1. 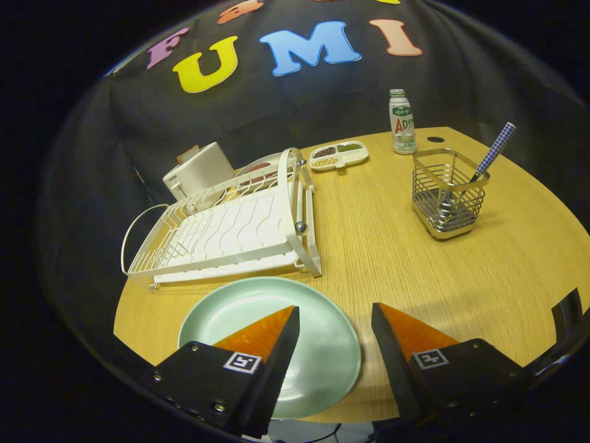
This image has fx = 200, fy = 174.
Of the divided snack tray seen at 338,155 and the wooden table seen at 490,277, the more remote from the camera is the divided snack tray.
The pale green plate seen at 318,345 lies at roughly 158mm from the camera.
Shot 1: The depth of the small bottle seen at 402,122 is 362mm.
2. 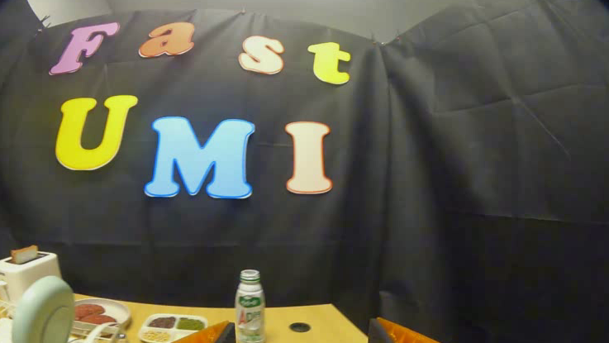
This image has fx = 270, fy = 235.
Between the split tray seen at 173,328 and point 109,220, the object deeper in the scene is point 109,220.
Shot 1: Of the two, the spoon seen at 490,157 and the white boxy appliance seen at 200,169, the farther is the white boxy appliance.
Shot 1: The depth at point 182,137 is 724mm.
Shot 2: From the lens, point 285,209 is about 909mm away.
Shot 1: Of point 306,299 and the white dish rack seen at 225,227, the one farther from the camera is the white dish rack seen at 225,227.
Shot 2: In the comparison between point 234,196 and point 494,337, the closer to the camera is point 494,337.
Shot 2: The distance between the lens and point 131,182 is 747mm.
